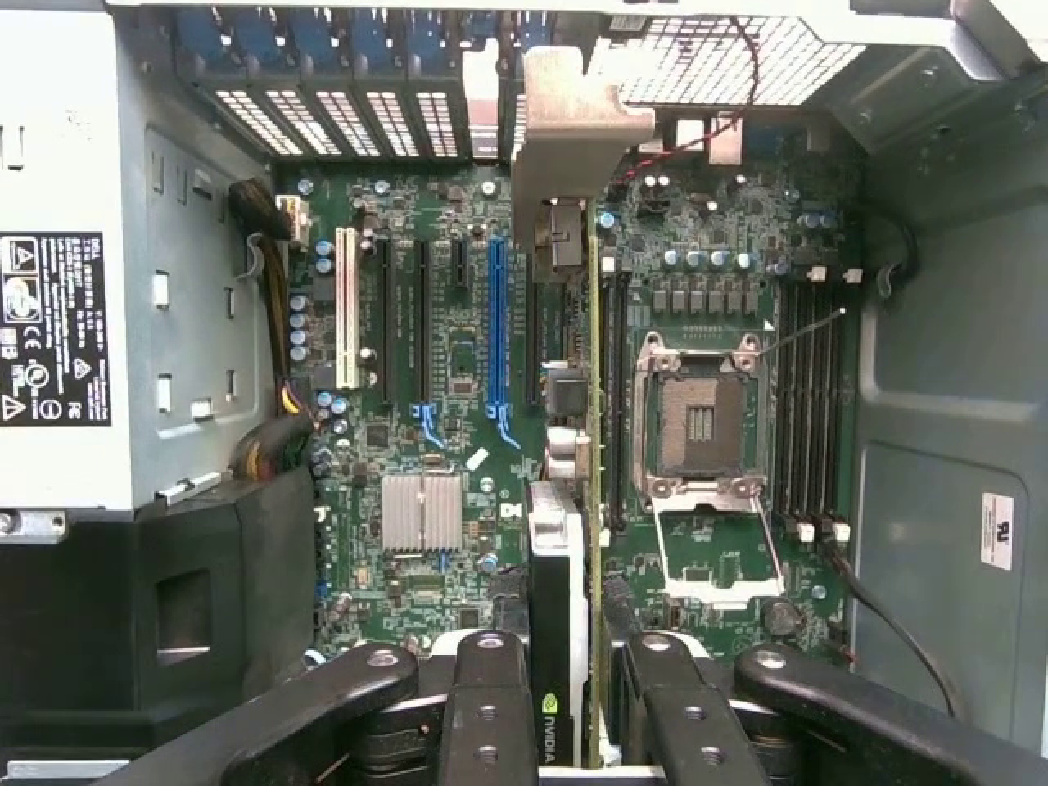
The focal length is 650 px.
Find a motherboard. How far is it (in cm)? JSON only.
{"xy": [442, 375], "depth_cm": 36.1}
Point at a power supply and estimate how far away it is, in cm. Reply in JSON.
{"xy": [82, 329], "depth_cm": 21.3}
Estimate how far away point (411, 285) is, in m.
0.357
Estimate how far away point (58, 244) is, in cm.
21.0
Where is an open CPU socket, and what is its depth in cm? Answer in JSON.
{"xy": [701, 426], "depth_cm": 36.6}
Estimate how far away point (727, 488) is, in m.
0.365
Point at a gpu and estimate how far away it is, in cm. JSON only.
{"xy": [554, 623], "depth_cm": 12.5}
